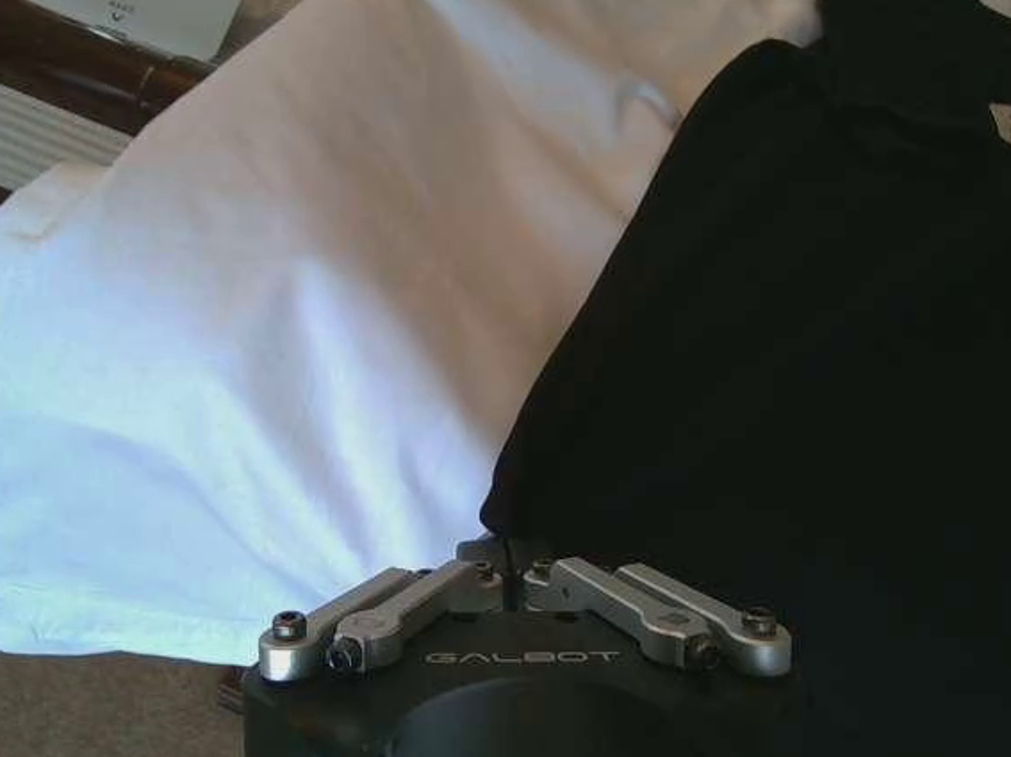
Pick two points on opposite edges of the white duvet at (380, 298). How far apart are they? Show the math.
Real span ≈ 16.9 cm
Endpoints: (138, 137), (524, 394)
Span in the image = √((524 − 138)² + (394 − 137)²) = 464 px
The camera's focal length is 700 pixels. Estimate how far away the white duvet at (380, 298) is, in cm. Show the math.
Distance = focal length × real span / span in the image = 700 × 16.9 / 464 = 25.5 cm
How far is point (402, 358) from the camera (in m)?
0.240
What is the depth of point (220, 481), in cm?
23.7
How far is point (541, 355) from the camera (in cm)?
26.7
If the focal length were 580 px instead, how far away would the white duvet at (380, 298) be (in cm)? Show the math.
Distance = focal length × real span / span in the image = 580 × 16.9 / 464 = 21.1 cm
